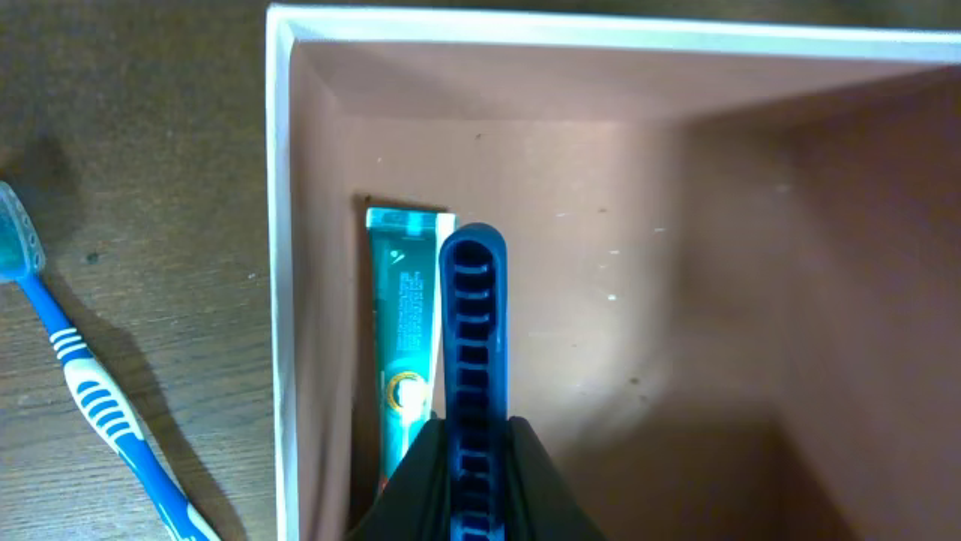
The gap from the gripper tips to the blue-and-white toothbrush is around 0.164m.
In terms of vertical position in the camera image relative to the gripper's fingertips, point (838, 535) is further down.
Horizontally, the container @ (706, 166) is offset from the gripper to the right.
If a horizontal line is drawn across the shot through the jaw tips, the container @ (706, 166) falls above it.
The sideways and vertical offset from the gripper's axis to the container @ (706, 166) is 0.097m right and 0.021m up.
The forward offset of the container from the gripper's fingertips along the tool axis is 0.137m.
